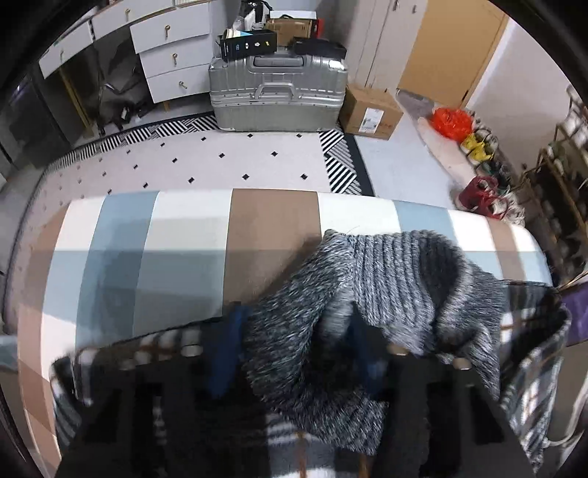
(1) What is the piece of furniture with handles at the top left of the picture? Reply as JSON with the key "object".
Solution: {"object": "chest of drawers"}
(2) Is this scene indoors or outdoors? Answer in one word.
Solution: Indoors
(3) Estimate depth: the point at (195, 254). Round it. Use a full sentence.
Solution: Seen from the camera, the point at (195, 254) lies at a depth of 13 centimeters.
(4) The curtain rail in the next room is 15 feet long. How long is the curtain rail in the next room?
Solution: The curtain rail in the next room is 15 feet long.
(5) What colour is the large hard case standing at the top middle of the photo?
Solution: Silver grey
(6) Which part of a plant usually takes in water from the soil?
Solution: The roots
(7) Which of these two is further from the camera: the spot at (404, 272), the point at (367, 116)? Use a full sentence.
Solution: Out of the spot at (404, 272) and the point at (367, 116), the one further from the camera is the point at (367, 116).
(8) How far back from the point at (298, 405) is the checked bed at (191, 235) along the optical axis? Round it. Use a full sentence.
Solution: Along the depth axis, the checked bed at (191, 235) lies beyond the point at (298, 405) by 4 centimeters.
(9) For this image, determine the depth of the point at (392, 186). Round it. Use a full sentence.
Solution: The camera's distance to the point at (392, 186) comes out to 71 centimeters.
